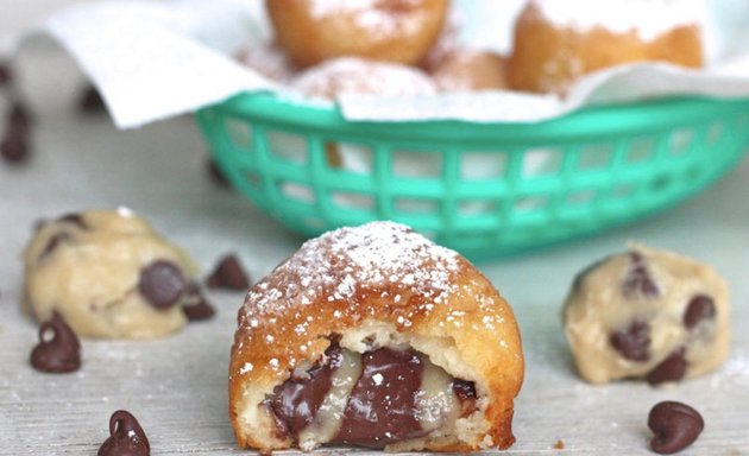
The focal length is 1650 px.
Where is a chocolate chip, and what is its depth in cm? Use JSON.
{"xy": [56, 347], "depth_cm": 29.5}
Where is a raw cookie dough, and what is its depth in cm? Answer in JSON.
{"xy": [109, 276], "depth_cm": 30.6}
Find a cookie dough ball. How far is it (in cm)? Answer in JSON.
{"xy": [375, 348], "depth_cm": 26.4}
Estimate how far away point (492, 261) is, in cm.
35.0
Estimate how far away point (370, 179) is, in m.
0.324
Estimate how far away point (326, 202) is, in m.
0.332
